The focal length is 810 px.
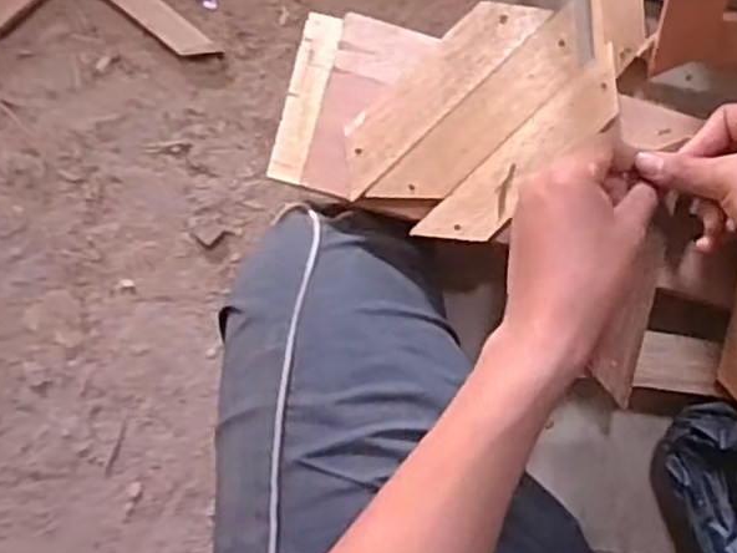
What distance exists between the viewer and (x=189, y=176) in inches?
39.87

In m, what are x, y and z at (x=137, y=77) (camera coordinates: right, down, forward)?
(-0.242, -0.218, 1.032)

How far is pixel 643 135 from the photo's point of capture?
501 mm

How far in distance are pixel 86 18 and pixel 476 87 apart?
0.67 m

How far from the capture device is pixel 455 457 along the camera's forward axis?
1.301 ft

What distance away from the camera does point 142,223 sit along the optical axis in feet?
3.36

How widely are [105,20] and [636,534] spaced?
826 mm

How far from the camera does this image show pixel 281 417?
1.523 feet

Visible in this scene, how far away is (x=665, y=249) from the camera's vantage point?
48.3 cm

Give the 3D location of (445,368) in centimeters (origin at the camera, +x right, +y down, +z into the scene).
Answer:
(4.8, 5.5, 48.4)

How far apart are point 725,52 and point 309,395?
0.34m

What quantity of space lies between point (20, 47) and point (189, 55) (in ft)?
0.61

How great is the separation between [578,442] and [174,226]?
24.27 inches

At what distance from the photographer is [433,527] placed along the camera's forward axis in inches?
15.21

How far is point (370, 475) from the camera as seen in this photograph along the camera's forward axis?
447 millimetres

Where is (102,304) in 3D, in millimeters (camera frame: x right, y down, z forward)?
(-285, 38, 1033)

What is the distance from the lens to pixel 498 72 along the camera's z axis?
507mm

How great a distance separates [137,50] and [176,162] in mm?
131
